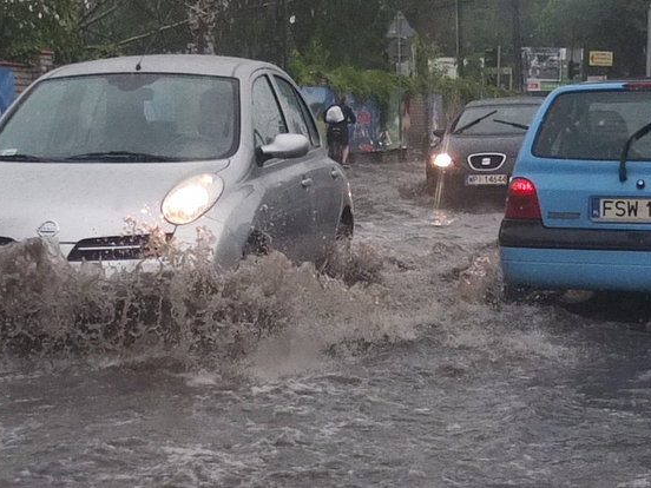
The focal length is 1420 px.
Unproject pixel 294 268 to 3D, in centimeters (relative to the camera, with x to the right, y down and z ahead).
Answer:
(-15, 12, 699)

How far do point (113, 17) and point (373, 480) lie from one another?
4272cm

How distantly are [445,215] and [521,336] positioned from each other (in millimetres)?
9858

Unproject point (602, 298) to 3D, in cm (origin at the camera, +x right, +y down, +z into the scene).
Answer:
(181, 36, 931)

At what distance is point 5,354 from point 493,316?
2.91 m

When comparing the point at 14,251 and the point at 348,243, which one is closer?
the point at 14,251

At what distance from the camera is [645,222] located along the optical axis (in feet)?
25.3

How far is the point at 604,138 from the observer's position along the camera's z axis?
320 inches

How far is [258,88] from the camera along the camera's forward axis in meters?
8.23

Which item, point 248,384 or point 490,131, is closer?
point 248,384

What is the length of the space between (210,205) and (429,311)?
78.7 inches

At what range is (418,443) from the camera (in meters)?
5.07

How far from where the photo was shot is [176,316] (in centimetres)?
645

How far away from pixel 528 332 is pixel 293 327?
1482 millimetres

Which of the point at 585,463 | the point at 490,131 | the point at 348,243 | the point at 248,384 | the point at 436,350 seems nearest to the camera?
the point at 585,463

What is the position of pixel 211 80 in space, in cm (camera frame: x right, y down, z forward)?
(-63, -91, 791)

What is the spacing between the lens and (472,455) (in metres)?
4.92

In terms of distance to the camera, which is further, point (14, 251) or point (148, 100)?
point (148, 100)

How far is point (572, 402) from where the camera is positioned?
19.3 feet

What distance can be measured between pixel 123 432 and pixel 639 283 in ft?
11.7

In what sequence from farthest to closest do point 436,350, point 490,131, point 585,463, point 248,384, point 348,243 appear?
point 490,131, point 348,243, point 436,350, point 248,384, point 585,463

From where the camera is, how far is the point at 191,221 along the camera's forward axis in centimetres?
658

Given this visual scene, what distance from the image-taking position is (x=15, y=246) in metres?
6.25
